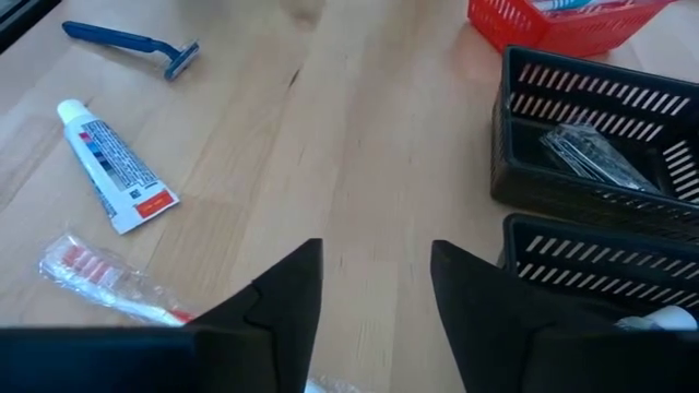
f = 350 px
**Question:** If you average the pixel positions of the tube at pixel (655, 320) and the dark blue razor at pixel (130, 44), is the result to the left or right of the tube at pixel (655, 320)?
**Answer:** left

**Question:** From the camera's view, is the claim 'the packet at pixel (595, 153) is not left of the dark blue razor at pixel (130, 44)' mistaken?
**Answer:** no

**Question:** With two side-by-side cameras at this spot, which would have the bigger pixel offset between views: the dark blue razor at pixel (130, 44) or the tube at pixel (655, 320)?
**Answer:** the tube

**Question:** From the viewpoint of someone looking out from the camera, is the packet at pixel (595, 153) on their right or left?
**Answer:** right

